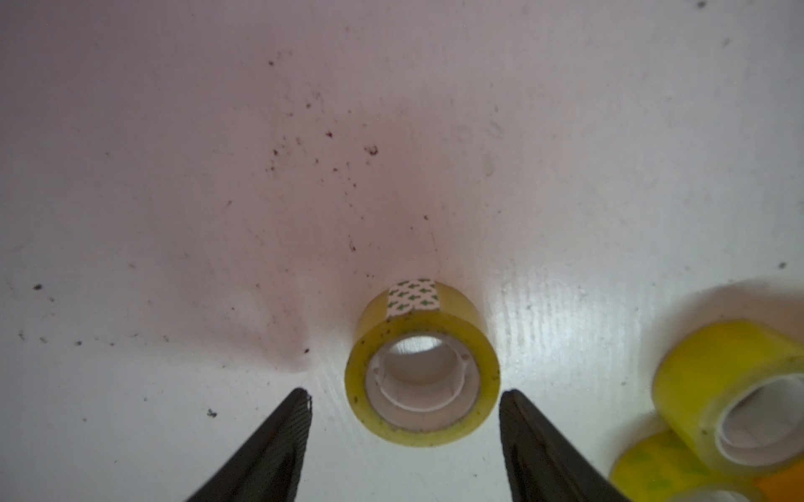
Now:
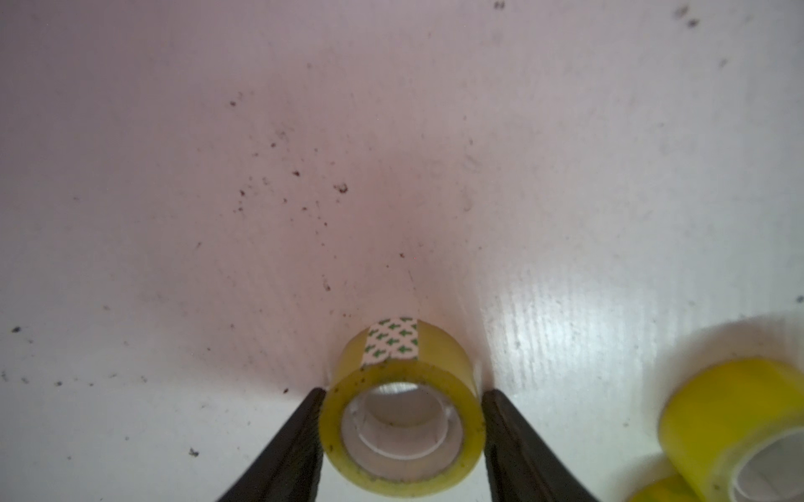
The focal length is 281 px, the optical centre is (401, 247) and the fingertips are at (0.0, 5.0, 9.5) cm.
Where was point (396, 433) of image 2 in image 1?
[413, 390]
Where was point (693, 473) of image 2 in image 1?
[683, 423]
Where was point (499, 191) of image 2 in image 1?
[520, 157]
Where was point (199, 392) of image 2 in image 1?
[220, 352]
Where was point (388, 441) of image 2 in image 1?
[407, 396]
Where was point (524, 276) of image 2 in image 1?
[538, 240]
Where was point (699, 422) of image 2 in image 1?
[690, 377]
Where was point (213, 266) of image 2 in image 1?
[242, 225]
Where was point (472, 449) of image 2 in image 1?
[488, 396]
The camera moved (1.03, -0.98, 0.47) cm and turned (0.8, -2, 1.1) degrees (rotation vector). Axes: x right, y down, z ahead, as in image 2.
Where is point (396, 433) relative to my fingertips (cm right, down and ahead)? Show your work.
In image 1: (413, 390)
Lens distortion: small
Corrected for the turn = (413, 390) rotated by (-0.8, 2, -1.1) degrees = (426, 395)
Shift in y = 395 - 433 = -38 px
Pixels from centre = 395 - 247 = 148 px
Depth = (focal length * move down - pixels from centre * move ahead) / shift = (281 * (-0.98) - 148 * 0.47) / (-38) = (-275.38 - 69.56) / (-38) = -344.94 / (-38) = 9.1 cm
Right of the camera: about -0.2 cm
Down from the camera: about 5.6 cm
Offset = (right, down, depth) - fingertips = (-0.2, 5.6, 9.1) - (0.0, 5.0, 9.5) = (-0.2, 0.6, -0.4) cm
Between the fingers? yes
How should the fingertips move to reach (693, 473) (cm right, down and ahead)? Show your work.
In image 1: (683, 423)
Lens distortion: small
Corrected for the turn = (683, 423) rotated by (-0.8, 2, -1.1) degrees = (710, 429)
Shift in y = 429 - 473 = -44 px
Pixels from centre = 429 - 247 = 182 px
Depth = (focal length * move down - pixels from centre * move ahead) / shift = (281 * (-0.98) - 182 * 0.47) / (-44) = (-275.38 - 85.54) / (-44) = -360.92 / (-44) = 8.2 cm
Right of the camera: about 8.5 cm
Down from the camera: about 6.2 cm
Offset = (right, down, depth) - fingertips = (8.5, 6.2, 8.2) - (0.0, 5.0, 9.5) = (8.5, 1.2, -1.3) cm
Between the fingers? no
